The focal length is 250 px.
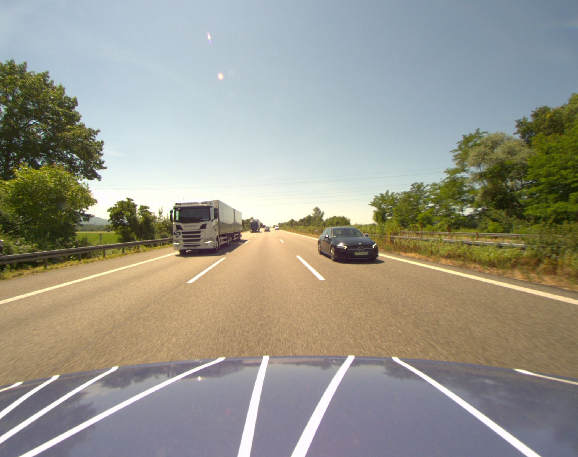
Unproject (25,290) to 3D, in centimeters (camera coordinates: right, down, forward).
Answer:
(-799, 187, 686)

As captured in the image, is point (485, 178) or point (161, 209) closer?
point (161, 209)

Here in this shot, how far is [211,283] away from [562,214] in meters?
38.8

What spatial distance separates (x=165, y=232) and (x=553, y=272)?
29990mm

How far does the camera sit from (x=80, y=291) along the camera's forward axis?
6.55 m

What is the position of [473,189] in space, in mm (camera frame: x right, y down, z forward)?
(31857, -6684, 47314)

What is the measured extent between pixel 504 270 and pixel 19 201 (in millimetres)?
22403

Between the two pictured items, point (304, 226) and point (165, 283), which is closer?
point (165, 283)

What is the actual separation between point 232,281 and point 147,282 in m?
2.80

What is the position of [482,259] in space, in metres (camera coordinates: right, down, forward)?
(6.22, 1.01, 8.81)

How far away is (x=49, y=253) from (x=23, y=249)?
128 centimetres

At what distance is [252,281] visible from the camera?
758 cm

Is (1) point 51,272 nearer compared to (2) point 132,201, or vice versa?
(1) point 51,272

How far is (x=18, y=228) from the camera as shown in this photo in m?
11.7

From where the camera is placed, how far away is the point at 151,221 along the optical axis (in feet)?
85.8

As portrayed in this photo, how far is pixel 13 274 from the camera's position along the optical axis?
10707mm

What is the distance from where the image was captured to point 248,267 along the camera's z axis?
10.3 metres

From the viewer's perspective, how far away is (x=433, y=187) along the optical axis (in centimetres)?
4759

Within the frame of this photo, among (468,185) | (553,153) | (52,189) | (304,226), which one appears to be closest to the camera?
(52,189)

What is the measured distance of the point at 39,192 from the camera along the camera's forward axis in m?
13.8

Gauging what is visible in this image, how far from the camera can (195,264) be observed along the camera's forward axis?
1128 cm

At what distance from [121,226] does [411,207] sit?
51.2 meters

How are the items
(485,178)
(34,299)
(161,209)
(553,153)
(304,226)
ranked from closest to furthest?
(34,299) → (161,209) → (553,153) → (485,178) → (304,226)
